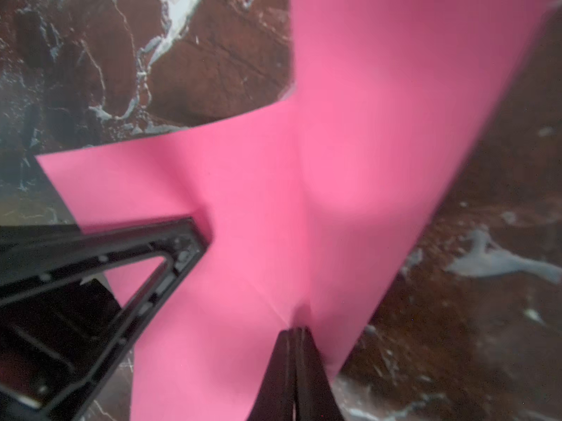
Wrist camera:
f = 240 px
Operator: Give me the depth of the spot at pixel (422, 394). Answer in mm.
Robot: 80 millimeters
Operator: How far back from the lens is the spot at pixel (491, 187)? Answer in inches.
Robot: 2.5 inches
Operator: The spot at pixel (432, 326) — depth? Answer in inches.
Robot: 3.0 inches
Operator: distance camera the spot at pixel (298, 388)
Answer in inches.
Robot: 2.7 inches
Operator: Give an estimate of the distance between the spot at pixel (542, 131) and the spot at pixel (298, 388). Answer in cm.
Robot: 9.1 centimeters
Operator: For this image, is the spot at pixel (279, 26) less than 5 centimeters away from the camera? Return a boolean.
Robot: false
